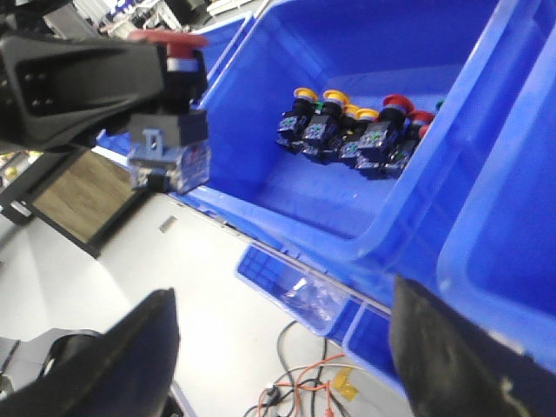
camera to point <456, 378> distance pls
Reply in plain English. Point <456, 378> is at a depth of 7.9 cm.
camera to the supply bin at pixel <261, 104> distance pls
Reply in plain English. The supply bin at pixel <261, 104> is at a depth of 67.0 cm.
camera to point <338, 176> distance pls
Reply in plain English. Point <338, 176> is at a depth of 58.5 cm.
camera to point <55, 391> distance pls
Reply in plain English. Point <55, 391> is at a depth of 7.0 cm.
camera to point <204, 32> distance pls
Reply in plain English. Point <204, 32> is at a depth of 86.2 cm.
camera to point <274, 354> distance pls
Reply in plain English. Point <274, 354> is at a depth of 157.7 cm.
